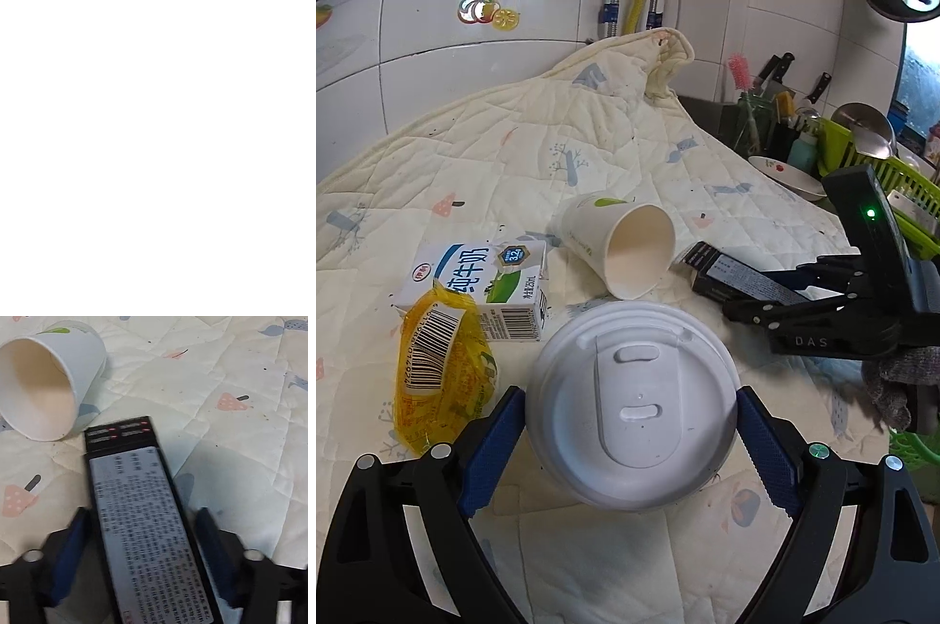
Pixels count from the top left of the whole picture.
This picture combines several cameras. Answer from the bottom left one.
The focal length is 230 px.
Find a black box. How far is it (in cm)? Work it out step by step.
Location: (149, 536)
Endpoints: (98, 547), (189, 522)
Span in the image = √((189 − 98)² + (547 − 522)²) = 94 px
Real span ≈ 4.2 cm
Depth = focal length × real span ÷ span in the image = 230 × 4.2 ÷ 94 = 10.3 cm
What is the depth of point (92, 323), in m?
0.232
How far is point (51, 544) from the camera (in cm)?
8.3
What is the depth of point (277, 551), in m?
0.107
